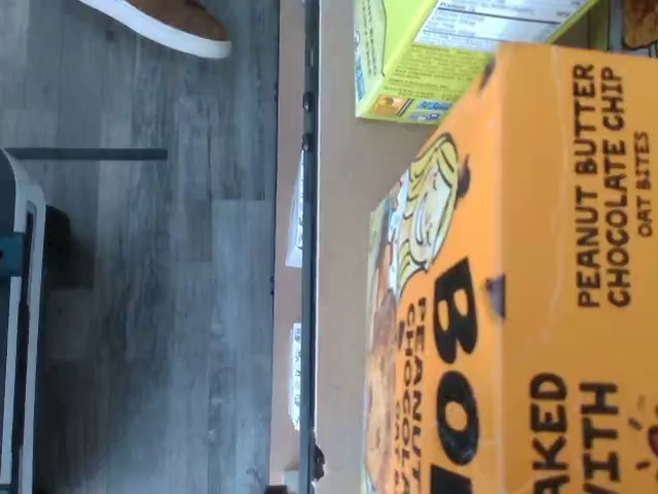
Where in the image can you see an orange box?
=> (513, 287)
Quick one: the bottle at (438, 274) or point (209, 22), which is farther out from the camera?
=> I don't see any bottle in this image.
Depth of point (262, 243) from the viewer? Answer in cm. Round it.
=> Roughly 102 centimeters.
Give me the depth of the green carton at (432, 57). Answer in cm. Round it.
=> Roughly 21 centimeters.
